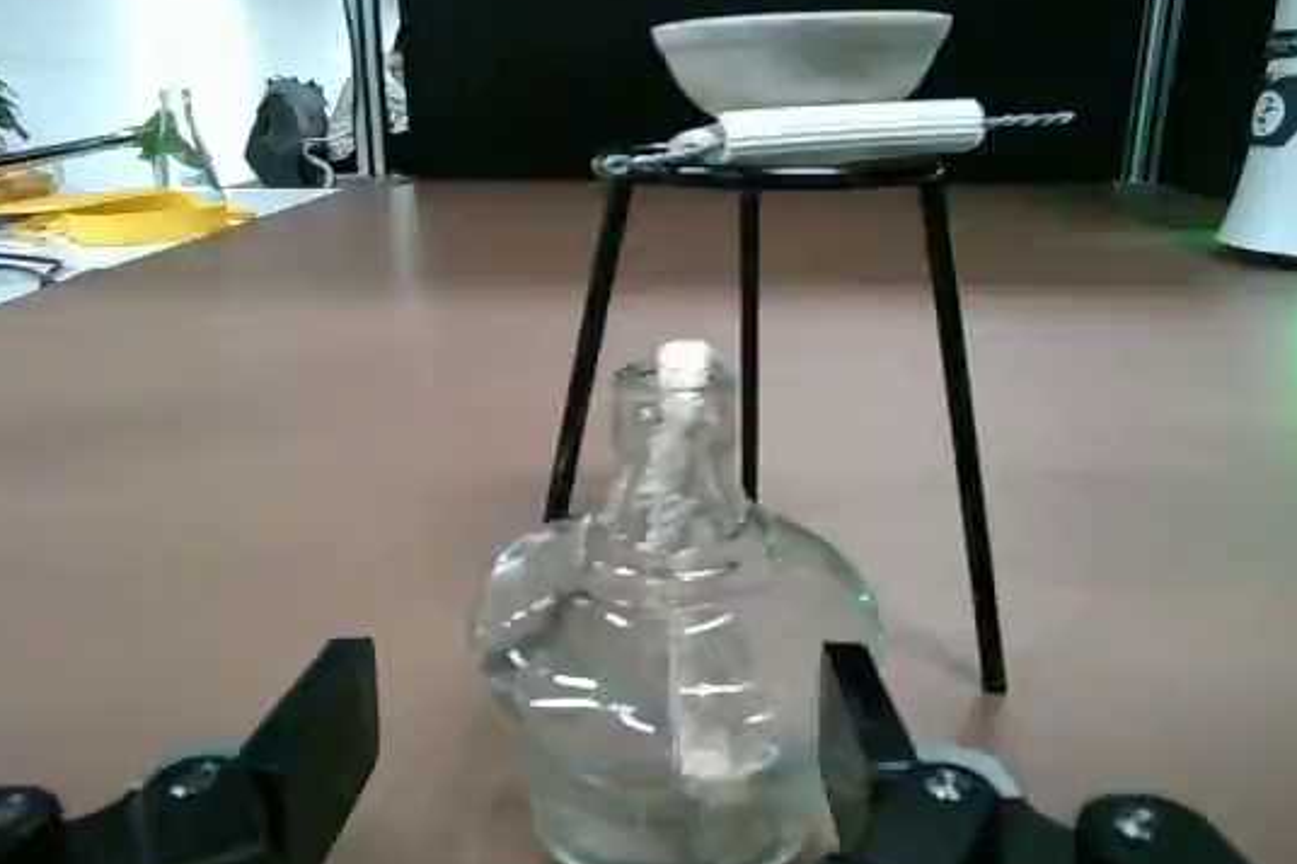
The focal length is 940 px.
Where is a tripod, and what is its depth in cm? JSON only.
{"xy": [751, 349], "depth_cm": 29.6}
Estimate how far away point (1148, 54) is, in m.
1.30
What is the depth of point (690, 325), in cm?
58.1
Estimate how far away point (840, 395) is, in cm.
45.2
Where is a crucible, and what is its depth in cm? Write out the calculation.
Pixel: (804, 54)
Edges: (671, 71), (939, 48)
Apparent span = √((939 - 671)² + (71 - 48)²) = 269 px
Actual span ≈ 5.8 cm
Distance from the camera = focal length × actual span / apparent span = 940 × 5.8 / 269 = 20.3 cm
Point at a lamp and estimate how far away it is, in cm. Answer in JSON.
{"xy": [669, 654], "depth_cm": 15.2}
